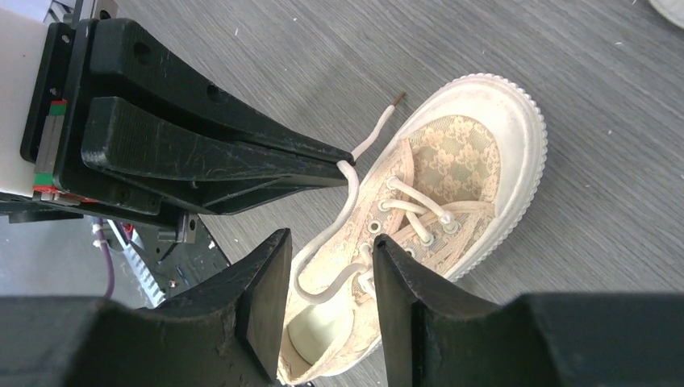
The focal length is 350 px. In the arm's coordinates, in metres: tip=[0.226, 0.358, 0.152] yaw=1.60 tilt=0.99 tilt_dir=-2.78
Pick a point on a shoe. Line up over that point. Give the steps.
Shoe: at (445, 193)
Where the gripper would land: (410, 227)
Gap right in the image ≈ 0.033 m
Gap up in the image ≈ 0.024 m
Image right, in the arm's axes = (cos(yaw), sin(yaw)) = (cos(1.60), sin(1.60)) = (-0.029, 1.000)
Image up, in the arm's axes = (-sin(yaw), cos(yaw)) = (-1.000, -0.029)
Move = gap right * image right + gap up * image up = 0.033 * (-0.029, 1.000) + 0.024 * (-1.000, -0.029) = (-0.025, 0.032) m
New position = tip + move = (0.226, 0.358) + (-0.025, 0.032) = (0.201, 0.390) m
Length of the move = sqrt((-0.025)^2 + 0.032^2) = 0.041 m
Lined up to begin with (within 0.02 m)? 0.041 >= 0.02, so no
